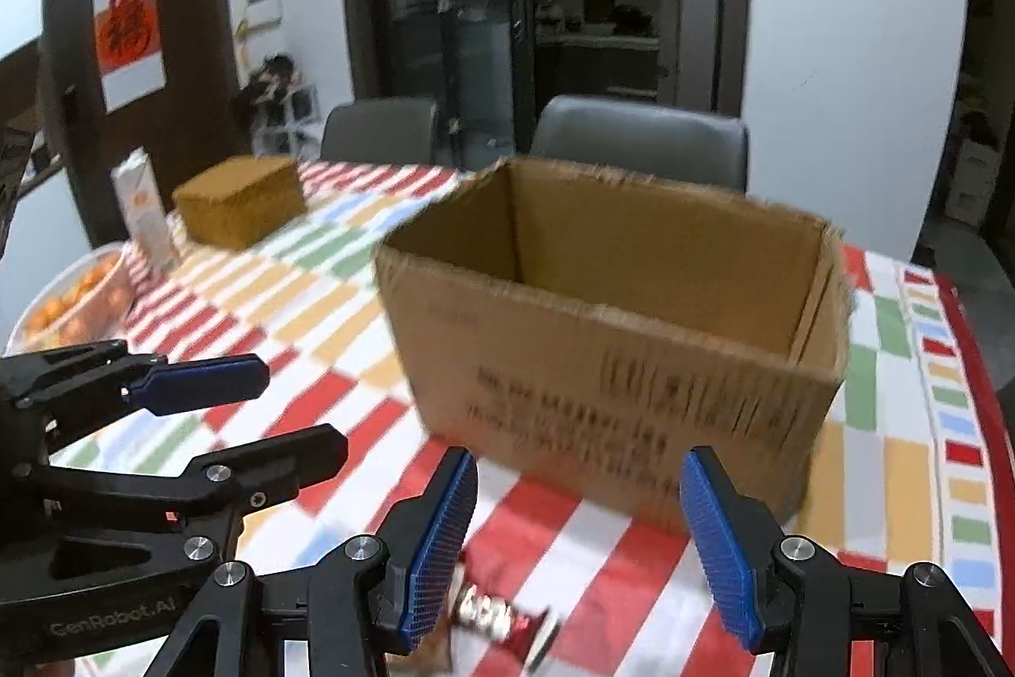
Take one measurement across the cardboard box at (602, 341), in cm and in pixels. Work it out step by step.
True size ≈ 20.2 cm
Edge pixels: (564, 486), (647, 176)
Size in the image = √((647 - 564)² + (486 - 176)²) = 321 px
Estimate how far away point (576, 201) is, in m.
0.327
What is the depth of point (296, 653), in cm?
18.8
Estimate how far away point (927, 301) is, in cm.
45.8
